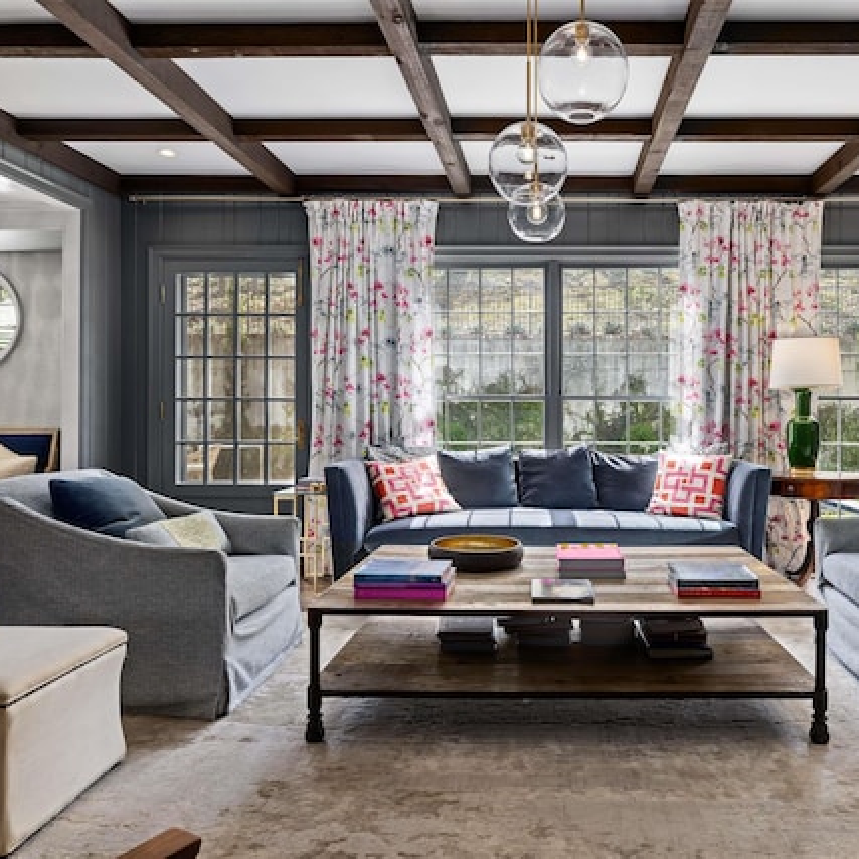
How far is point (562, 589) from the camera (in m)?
2.73
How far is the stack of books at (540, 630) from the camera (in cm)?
307.8
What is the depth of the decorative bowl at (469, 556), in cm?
314.8
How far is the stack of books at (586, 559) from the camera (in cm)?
304.9
